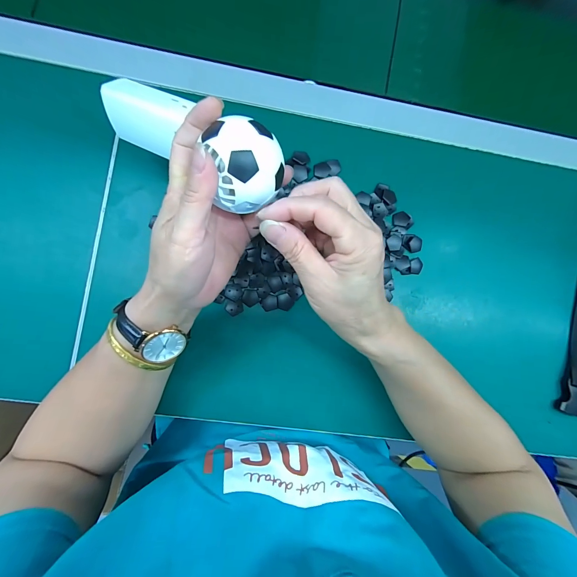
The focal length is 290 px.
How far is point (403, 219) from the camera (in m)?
0.328
